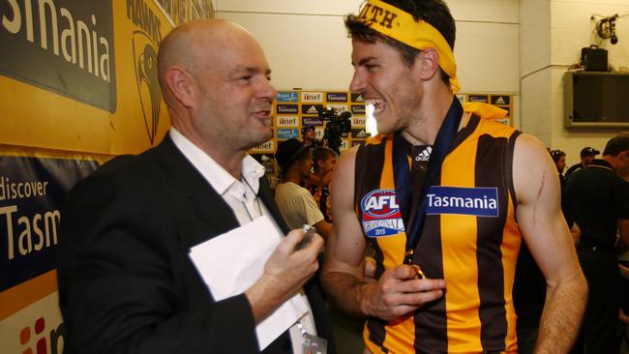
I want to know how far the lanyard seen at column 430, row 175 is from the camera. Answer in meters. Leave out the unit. 1.21
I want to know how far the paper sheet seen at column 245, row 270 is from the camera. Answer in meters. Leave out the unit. 1.02
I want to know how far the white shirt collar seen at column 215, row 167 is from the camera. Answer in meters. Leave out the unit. 1.12
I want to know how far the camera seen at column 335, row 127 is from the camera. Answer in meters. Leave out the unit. 3.76
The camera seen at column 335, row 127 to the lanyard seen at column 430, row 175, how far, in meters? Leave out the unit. 2.58
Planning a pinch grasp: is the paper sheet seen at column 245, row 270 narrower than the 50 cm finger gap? Yes
